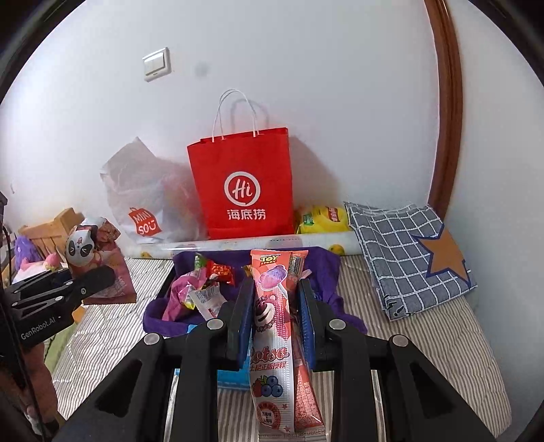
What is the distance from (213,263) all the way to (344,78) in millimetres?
530

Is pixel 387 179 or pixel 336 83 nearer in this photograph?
pixel 336 83

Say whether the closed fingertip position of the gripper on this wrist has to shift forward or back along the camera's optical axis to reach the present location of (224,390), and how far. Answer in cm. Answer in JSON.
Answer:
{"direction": "forward", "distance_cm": 10.1}

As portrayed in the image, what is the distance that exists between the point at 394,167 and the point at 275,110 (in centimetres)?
35.8

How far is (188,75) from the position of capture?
1.279ft

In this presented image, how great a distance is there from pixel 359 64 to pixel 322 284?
51.6 cm

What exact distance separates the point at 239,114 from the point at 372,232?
420 millimetres

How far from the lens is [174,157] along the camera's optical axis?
522 millimetres

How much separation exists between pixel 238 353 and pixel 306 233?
0.444 metres

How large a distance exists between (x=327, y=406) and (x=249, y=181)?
44.2 centimetres

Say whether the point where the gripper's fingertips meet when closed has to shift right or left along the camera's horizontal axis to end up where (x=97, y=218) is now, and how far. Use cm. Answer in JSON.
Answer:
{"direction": "left", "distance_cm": 16.4}

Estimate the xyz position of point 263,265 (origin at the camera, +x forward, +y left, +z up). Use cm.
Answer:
(12.1, 0.7, -2.0)

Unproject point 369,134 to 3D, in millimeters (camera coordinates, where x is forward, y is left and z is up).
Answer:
(466, -241, 251)

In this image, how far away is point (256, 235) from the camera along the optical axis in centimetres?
52.0

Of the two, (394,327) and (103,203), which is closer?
(394,327)

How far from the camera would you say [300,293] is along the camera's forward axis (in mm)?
104

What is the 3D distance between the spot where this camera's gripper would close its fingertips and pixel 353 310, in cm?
27.4

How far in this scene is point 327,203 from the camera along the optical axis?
0.585 metres

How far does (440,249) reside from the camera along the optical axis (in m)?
0.382

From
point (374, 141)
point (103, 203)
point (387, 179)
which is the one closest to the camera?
point (374, 141)

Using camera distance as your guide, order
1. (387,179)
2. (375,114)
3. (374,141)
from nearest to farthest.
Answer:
(375,114) < (374,141) < (387,179)

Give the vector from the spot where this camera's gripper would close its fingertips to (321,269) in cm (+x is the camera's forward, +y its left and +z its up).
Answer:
(26.9, -8.7, -3.7)

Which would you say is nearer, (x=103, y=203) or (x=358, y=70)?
(x=358, y=70)

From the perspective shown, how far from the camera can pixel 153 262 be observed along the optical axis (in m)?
0.501

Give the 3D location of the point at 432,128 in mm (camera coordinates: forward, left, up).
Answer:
(420, -449, 294)

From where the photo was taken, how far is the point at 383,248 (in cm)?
40.4

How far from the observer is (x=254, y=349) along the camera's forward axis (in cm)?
8.9
